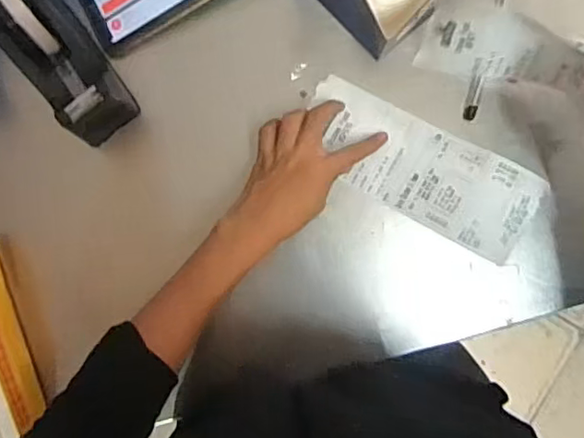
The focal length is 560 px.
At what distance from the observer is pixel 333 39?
0.502 m

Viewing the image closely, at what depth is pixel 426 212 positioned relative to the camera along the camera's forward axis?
49.5cm

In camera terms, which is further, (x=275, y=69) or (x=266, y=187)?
(x=275, y=69)

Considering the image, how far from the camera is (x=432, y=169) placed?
0.496 metres

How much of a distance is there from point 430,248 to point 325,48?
19.4 centimetres

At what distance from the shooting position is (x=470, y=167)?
1.616ft

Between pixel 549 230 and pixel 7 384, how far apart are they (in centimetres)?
45.4

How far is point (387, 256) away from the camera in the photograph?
50.1cm

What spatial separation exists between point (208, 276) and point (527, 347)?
111.5cm

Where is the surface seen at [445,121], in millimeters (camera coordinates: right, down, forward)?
(128, -85, 506)

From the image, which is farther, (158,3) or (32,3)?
(158,3)

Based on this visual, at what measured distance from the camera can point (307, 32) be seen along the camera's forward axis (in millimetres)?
501

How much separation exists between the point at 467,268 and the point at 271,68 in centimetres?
23.6

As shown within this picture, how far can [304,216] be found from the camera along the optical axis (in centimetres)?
45.4

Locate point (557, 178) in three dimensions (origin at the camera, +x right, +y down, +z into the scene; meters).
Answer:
(0.216, -0.036, 0.509)

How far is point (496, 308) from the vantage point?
50.0 cm

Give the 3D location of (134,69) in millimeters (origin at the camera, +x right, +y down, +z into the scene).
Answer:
(-145, -138, 495)

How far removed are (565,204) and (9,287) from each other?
19.23 inches

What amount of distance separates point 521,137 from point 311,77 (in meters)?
0.182

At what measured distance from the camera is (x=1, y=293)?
459 mm

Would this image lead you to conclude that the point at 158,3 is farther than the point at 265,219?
Yes
